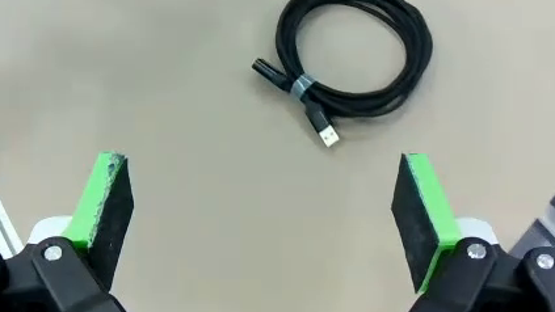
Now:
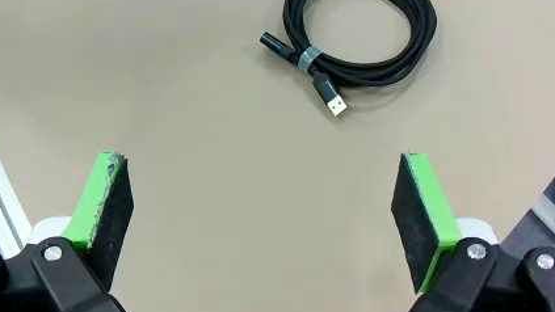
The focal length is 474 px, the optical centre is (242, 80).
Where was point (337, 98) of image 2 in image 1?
[330, 129]
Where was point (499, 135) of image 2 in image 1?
[492, 165]
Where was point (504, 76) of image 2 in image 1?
[500, 103]
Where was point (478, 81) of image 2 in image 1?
[473, 109]
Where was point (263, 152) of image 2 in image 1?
[254, 183]
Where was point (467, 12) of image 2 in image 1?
[465, 34]
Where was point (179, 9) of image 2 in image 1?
[169, 29]
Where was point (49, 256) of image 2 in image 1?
on the gripper
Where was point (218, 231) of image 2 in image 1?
[210, 262]
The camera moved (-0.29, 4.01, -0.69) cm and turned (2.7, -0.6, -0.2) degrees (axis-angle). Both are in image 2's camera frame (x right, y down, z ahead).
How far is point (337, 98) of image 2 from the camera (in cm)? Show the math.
Match in image 1: (330, 129)
Lens distortion: small
With the camera's turn undone = (330, 129) rotated by (-2.7, 0.6, 0.2) degrees = (335, 152)
Shift in y = 152 - 98 = 54 px
Pixels from centre = 152 - 80 = 72 px
Depth = (focal length · move down - pixels from centre · move ahead) / shift = (474 · 4.01 - 72 · (-0.69)) / 54 = (1900.74 - (-49.68)) / 54 = 1950.42 / 54 = 36.1 cm
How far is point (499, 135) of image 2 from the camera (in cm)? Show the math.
Match in image 1: (492, 165)
Lens distortion: too large to triangulate
Depth by eye ≈ 34.1 cm
